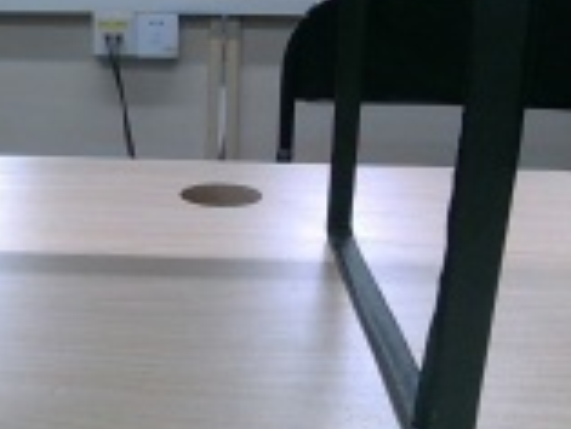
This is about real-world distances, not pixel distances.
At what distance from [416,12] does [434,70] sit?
0.078 meters

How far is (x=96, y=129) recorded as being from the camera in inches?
64.07

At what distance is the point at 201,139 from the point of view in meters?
1.648

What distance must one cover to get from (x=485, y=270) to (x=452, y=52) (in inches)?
30.64

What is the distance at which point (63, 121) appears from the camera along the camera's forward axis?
5.312 ft

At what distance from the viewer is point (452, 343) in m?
0.286

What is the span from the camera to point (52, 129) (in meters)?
1.621

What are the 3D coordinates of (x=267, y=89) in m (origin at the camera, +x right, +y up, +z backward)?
(-0.041, 0.255, -1.626)

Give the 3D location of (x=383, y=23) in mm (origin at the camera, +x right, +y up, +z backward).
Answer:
(115, 233, -997)

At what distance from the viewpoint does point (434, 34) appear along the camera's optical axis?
1002 mm

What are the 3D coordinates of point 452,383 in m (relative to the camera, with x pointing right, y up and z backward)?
(0.057, -0.059, -0.291)

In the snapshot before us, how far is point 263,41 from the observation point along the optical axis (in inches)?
62.89

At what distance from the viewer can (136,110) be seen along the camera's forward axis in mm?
1622

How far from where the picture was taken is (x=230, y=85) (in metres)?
1.614
